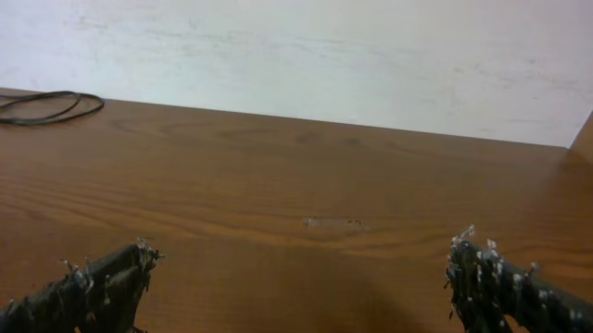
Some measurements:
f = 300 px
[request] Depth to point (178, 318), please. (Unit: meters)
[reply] Somewhere near 0.245 m.
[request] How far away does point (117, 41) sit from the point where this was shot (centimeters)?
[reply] 56.0 cm, roughly.
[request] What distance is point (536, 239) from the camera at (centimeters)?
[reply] 36.5 cm or so.
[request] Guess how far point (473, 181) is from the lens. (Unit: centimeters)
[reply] Estimated at 46.7 cm.
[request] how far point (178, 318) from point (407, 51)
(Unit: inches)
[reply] Around 21.0 in.
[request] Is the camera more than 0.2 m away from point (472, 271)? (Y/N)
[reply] N.
